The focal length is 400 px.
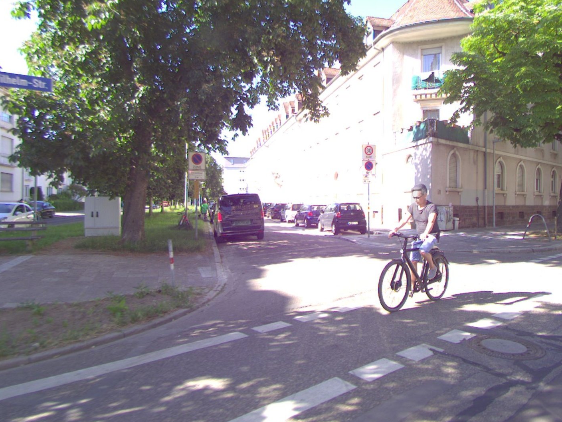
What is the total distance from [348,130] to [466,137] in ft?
33.4

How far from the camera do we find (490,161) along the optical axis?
21016 mm

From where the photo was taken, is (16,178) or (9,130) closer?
(9,130)

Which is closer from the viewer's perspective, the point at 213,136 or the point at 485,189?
the point at 213,136

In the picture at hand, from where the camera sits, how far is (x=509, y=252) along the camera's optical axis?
471 inches

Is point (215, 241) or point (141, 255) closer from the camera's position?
point (141, 255)

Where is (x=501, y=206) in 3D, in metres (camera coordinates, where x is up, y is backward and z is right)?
(0.27, -21.85, 12.47)

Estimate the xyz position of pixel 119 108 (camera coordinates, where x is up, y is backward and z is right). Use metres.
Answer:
(2.62, -10.66, -4.28)

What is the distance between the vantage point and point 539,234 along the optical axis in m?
16.3

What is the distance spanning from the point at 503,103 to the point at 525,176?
44.1ft

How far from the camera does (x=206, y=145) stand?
13.4 meters

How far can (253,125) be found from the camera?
419 inches

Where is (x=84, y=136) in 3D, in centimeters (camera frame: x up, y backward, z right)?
(187, -1050, -509)

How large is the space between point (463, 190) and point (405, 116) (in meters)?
5.13

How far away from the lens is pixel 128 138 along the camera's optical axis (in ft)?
36.6

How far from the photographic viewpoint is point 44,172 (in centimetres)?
1190

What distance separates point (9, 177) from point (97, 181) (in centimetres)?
3329

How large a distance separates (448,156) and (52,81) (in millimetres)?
17348

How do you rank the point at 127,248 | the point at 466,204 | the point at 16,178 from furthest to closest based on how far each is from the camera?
the point at 16,178 → the point at 466,204 → the point at 127,248

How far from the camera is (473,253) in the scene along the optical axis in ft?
38.5

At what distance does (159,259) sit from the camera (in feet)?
34.0

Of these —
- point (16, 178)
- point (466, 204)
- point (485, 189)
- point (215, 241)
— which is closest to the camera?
point (215, 241)

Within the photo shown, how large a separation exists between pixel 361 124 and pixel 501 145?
8553mm
